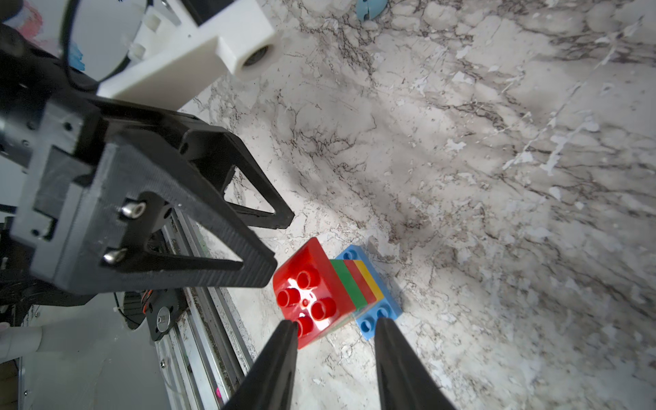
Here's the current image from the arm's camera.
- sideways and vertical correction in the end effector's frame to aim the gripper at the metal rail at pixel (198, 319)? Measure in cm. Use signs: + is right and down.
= -17.0, 16.8
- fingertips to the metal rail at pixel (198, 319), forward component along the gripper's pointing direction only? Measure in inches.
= 5.4
